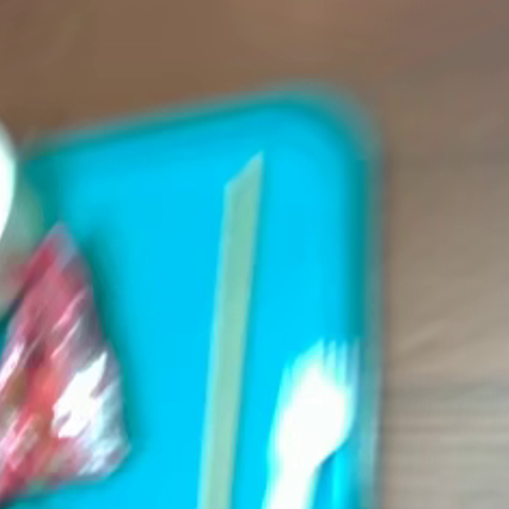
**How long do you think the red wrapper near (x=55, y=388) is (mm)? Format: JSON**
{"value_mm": 128}

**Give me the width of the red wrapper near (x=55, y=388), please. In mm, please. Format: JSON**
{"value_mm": 62}

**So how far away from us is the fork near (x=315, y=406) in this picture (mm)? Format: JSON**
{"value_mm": 319}

